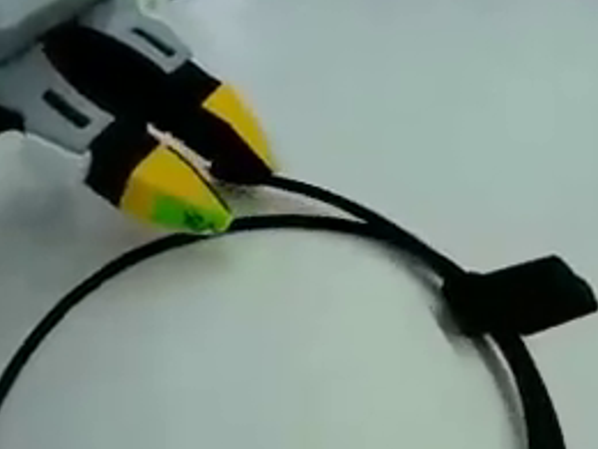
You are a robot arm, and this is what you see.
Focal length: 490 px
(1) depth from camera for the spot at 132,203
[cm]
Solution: 19 centimeters
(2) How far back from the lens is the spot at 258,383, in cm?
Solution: 16 centimeters
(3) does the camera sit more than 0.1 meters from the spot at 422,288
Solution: yes
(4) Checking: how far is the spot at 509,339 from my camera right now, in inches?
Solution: 6 inches
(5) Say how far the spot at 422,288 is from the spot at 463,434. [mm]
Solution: 65 millimeters
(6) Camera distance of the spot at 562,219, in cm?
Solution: 22 centimeters
